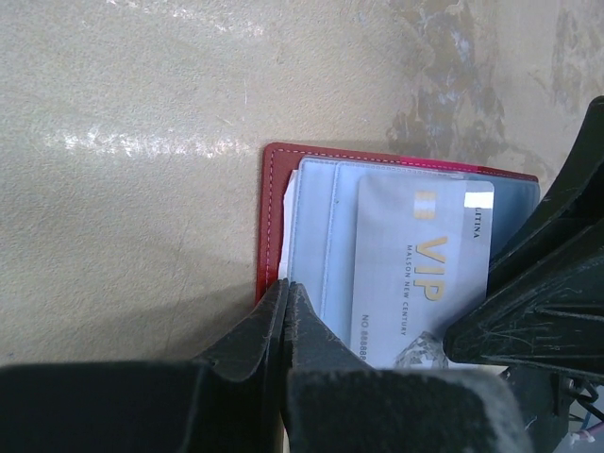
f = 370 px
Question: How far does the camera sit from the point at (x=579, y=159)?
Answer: approximately 14.8 cm

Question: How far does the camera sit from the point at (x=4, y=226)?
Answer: approximately 9.7 cm

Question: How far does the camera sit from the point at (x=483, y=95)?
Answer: approximately 23.9 cm

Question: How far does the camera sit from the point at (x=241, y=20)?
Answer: approximately 13.2 cm

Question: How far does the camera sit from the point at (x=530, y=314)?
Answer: approximately 13.2 cm

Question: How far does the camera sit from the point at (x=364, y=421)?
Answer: approximately 3.0 cm

